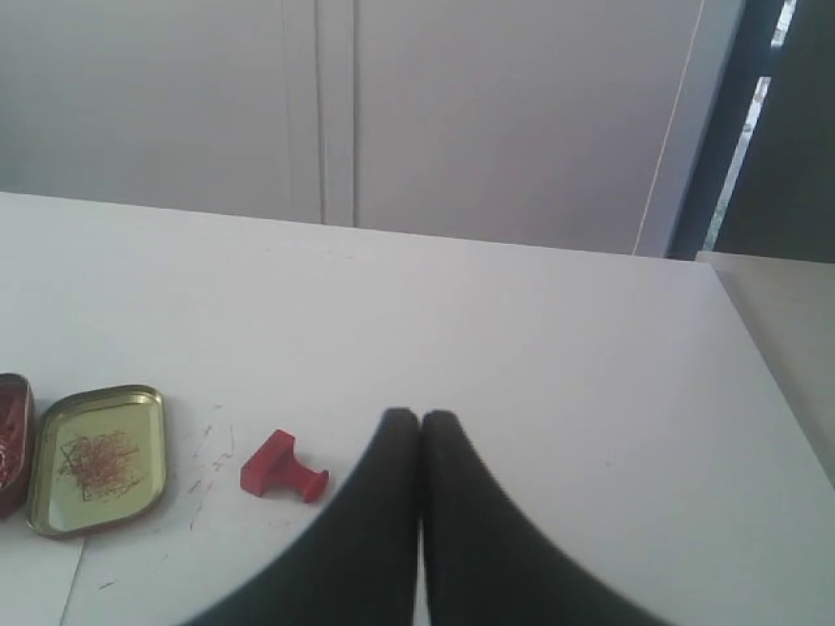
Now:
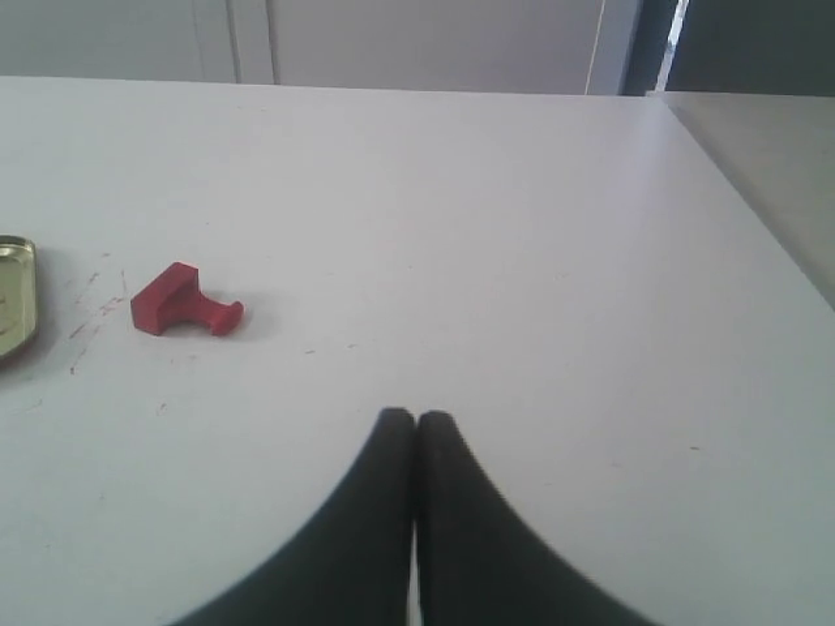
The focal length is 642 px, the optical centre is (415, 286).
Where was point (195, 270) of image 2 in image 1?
[292, 438]
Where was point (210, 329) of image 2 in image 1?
[302, 496]
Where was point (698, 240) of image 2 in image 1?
[730, 440]
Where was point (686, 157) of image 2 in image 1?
[726, 342]
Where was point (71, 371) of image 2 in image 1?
[190, 526]
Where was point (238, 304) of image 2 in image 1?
[325, 472]
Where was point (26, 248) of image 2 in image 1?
[156, 398]
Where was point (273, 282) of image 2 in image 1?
[353, 449]
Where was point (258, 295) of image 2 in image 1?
[341, 462]
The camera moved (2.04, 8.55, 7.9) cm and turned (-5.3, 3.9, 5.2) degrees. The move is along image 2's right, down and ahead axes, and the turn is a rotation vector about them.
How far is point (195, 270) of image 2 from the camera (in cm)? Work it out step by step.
Same point in image 1: (292, 438)
Lens distortion: small
Corrected for the turn = (292, 438) rotated by (5.3, -3.9, -5.2) degrees = (260, 391)
Shift in y = 391 - 270 = 121 px
Pixels from centre = 391 - 286 = 105 px
Depth = (focal length × move down - pixels from centre × move ahead) / shift = (642 × 8.55 - 105 × 7.9) / 121 = (5489.1 - 829.5) / 121 = 4659.6 / 121 = 38.5 cm
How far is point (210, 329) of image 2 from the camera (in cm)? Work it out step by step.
Same point in image 1: (302, 496)
Lens distortion: small
Corrected for the turn = (302, 496) rotated by (5.3, -3.9, -5.2) degrees = (277, 445)
Shift in y = 445 - 329 = 116 px
Pixels from centre = 445 - 286 = 159 px
Depth = (focal length × move down - pixels from centre × move ahead) / shift = (642 × 8.55 - 159 × 7.9) / 116 = (5489.1 - 1256.1) / 116 = 4233 / 116 = 36.5 cm
